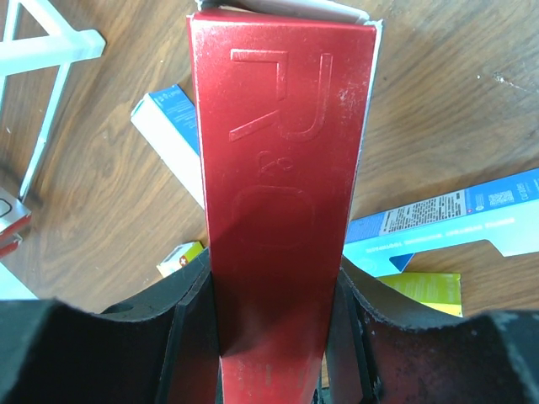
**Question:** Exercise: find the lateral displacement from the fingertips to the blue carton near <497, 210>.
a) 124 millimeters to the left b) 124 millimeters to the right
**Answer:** b) 124 millimeters to the right

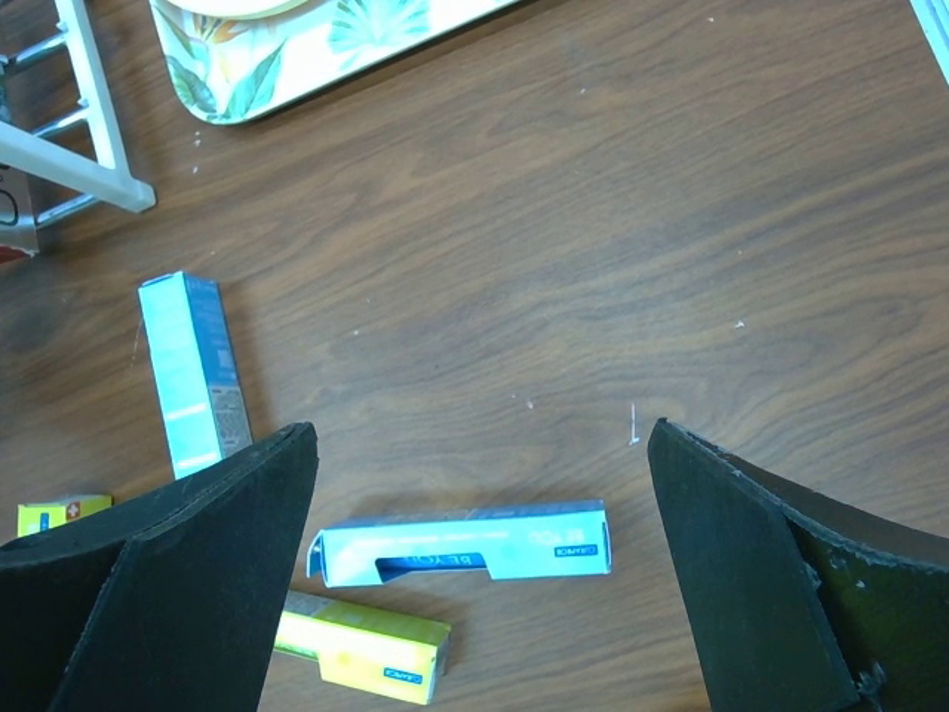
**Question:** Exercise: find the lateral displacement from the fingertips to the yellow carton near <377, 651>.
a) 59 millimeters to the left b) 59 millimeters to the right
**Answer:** a) 59 millimeters to the left

